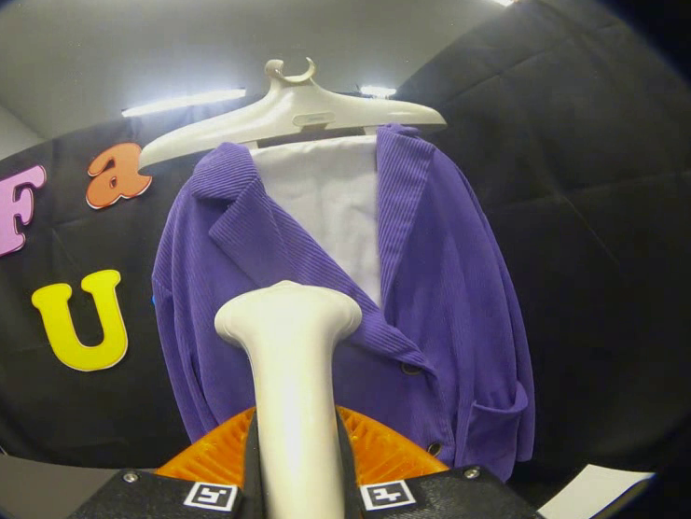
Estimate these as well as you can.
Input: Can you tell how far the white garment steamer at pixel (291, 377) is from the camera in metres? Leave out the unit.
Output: 0.126
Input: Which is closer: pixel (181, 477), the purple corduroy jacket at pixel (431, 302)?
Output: pixel (181, 477)
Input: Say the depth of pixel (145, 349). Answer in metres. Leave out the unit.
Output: 0.669
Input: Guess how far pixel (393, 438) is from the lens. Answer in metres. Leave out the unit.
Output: 0.101
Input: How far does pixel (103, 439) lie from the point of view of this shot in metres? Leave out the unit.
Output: 0.520
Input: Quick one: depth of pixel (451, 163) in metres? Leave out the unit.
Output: 0.332
